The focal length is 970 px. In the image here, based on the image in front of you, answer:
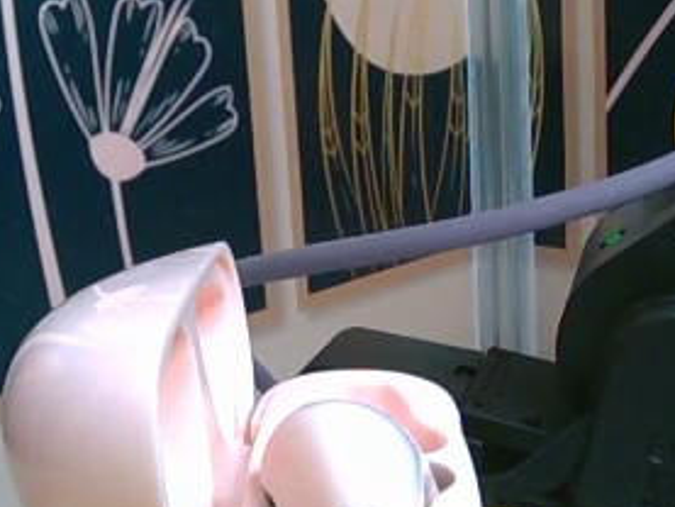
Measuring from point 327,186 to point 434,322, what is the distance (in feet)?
0.624

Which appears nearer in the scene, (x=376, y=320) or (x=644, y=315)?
(x=644, y=315)

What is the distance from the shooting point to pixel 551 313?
2.975 feet

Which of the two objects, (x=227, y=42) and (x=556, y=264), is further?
(x=556, y=264)

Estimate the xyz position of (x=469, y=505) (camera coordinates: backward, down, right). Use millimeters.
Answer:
(-76, 20, 10)

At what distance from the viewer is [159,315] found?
0.077 metres

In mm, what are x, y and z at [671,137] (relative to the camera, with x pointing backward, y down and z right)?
(-783, -95, 274)

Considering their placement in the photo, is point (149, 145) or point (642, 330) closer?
point (642, 330)

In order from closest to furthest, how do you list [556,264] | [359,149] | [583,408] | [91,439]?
[91,439]
[583,408]
[359,149]
[556,264]

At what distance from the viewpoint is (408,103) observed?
2.694ft

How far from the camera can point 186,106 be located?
667 mm

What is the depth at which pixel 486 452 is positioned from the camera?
25.5 centimetres

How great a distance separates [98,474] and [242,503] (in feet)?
0.043

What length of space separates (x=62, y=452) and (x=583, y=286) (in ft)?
0.576

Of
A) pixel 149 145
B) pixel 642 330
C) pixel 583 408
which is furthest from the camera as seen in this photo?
pixel 149 145

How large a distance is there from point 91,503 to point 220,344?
0.071 ft

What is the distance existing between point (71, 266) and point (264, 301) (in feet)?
0.544

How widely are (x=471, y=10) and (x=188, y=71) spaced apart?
1.019 ft

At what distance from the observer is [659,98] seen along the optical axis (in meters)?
0.785

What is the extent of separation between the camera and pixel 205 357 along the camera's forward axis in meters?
0.084

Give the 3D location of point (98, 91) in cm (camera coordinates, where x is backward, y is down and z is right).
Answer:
(-61.9, -10.5, -15.4)

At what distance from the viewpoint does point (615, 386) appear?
218 millimetres

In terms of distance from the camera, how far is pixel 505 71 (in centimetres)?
86.4
